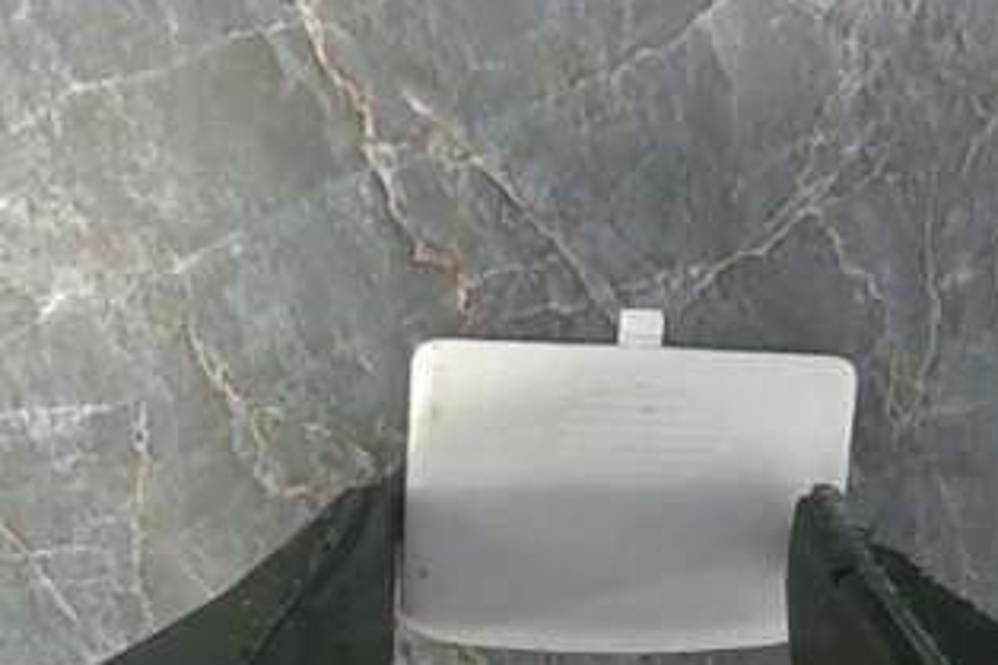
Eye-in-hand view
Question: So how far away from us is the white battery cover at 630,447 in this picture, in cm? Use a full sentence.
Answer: Along the camera's viewing axis, the white battery cover at 630,447 is 15.0 cm out.

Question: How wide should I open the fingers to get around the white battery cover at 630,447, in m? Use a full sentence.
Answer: From the image, the width of the white battery cover at 630,447 is estimated at 0.045 m.

